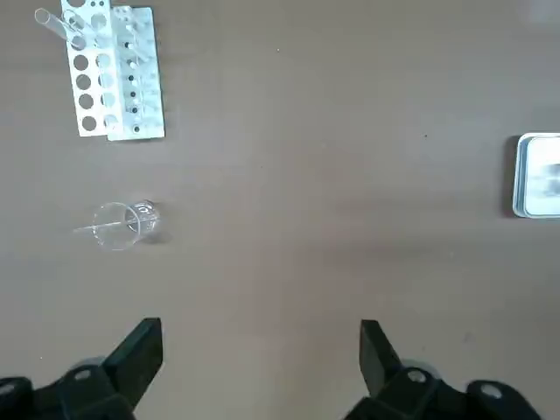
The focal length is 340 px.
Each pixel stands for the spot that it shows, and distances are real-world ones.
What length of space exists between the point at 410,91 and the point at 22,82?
693 millimetres

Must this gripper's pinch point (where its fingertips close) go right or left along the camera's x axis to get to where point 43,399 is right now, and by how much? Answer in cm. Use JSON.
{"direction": "left", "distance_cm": 5.9}

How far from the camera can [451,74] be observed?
594mm

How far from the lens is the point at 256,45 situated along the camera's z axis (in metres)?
0.591

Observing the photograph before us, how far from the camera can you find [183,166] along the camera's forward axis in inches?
24.36

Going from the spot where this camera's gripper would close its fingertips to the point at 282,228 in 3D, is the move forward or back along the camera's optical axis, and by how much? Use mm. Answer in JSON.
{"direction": "forward", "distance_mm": 476}

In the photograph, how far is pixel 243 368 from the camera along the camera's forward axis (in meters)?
0.669

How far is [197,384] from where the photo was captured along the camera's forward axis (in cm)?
67.5

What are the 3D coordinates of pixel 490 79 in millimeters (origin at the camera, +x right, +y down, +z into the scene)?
(369, -240, 595)

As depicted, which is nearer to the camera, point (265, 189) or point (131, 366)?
point (131, 366)

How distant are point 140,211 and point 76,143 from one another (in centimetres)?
16.9

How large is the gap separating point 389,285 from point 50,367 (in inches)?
27.17

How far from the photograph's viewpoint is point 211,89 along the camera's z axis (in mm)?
601

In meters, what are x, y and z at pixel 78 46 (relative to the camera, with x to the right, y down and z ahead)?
(-0.308, -0.255, 0.510)

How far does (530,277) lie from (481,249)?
0.367 ft

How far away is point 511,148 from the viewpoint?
61.0 centimetres

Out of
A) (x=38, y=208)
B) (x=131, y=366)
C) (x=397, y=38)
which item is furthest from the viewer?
(x=38, y=208)

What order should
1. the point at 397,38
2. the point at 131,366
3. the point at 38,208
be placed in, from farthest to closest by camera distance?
the point at 38,208 → the point at 397,38 → the point at 131,366

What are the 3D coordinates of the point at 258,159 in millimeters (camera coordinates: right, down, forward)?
(-41, -100, 616)

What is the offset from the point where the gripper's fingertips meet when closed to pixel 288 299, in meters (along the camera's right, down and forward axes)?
(0.021, 0.111, 0.493)

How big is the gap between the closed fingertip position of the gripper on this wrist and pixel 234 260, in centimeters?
49.2

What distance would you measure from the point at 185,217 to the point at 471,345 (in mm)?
605

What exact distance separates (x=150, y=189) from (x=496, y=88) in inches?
25.49

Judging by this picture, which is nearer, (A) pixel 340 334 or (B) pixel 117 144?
(B) pixel 117 144

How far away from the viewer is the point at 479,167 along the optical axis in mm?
614

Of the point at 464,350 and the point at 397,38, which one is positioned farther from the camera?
the point at 464,350

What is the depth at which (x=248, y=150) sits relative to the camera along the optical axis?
61.4 centimetres
